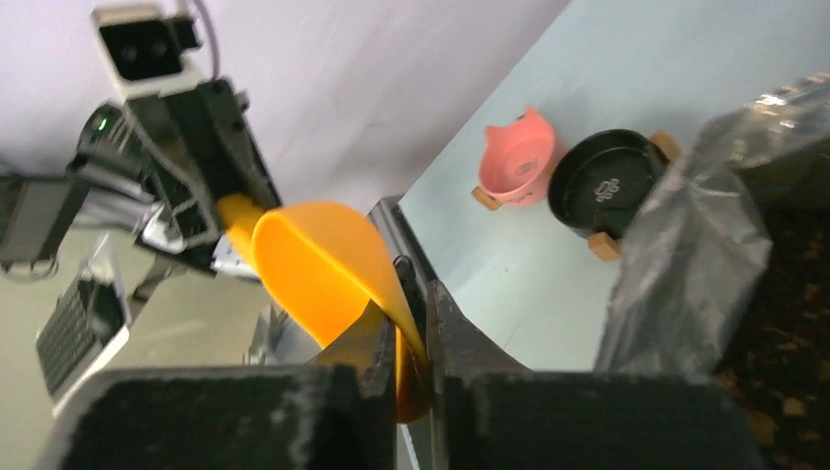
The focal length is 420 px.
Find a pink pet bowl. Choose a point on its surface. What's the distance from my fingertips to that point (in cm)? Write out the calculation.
Where the fingertips would meet: at (416, 285), depth ≈ 14.9 cm
Pink pet bowl: at (519, 157), depth ≈ 63.0 cm
Ahead = object depth - fingertip depth = 63.0 - 14.9 = 48.1 cm
Right of the fingertips ≈ 15.1 cm
Down from the fingertips ≈ -13.6 cm
Straight-line distance = sqrt(ahead^2 + right^2 + down^2) = sqrt(48.1^2 + 15.1^2 + (-13.6)^2) = 52.2 cm
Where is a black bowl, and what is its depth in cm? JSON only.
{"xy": [602, 181], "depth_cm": 50.5}
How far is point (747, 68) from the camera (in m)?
0.461
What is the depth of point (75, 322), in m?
0.784
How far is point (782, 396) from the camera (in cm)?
21.5
